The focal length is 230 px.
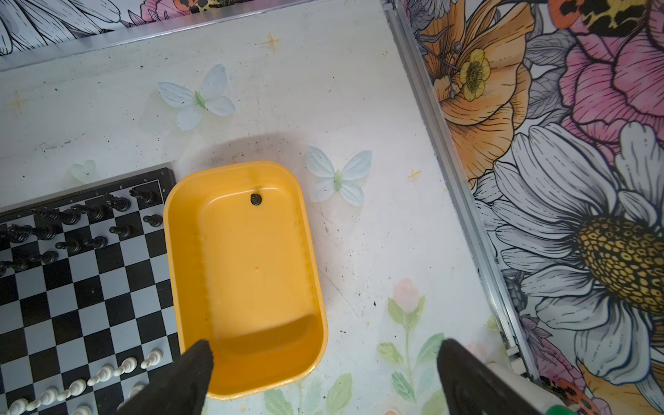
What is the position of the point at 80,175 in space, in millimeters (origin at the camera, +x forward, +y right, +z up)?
(332, -350, 60)

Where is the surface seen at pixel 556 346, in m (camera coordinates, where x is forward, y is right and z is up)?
(0.353, 0.353, -0.180)

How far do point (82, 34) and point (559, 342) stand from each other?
86.4cm

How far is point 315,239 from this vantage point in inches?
13.69

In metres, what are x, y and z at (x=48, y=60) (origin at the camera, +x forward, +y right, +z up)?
(0.352, -0.416, 0.226)

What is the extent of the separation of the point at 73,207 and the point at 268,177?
0.235 meters

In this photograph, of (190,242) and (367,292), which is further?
(367,292)

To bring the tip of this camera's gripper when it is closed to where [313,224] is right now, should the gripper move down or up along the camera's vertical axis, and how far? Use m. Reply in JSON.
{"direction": "up", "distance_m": 0.043}

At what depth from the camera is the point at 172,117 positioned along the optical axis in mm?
353

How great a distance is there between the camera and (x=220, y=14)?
1.271 ft

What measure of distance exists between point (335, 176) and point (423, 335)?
25.8cm

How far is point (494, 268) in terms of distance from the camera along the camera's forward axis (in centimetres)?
41.5

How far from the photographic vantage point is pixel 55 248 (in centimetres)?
30.3

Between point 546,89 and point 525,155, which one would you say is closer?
point 546,89

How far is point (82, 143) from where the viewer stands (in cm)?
33.8

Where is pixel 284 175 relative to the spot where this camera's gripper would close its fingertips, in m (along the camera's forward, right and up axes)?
(0.205, -0.052, 0.103)

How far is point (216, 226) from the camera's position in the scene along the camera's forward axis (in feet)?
1.095

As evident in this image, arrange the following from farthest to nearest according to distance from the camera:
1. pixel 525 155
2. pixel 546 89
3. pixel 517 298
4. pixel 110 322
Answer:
pixel 517 298
pixel 525 155
pixel 110 322
pixel 546 89

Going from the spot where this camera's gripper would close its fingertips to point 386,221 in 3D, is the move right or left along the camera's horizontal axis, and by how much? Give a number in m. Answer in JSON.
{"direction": "right", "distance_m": 0.096}

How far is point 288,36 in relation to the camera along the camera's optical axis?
385mm

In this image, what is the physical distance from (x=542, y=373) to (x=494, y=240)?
0.219 meters

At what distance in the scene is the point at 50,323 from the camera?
29.2 cm

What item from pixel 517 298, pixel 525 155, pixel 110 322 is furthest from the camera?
pixel 517 298

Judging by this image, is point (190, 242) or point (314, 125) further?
point (314, 125)

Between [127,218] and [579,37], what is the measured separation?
21.88 inches

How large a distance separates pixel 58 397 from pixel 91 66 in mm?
426

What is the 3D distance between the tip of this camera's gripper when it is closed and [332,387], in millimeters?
287
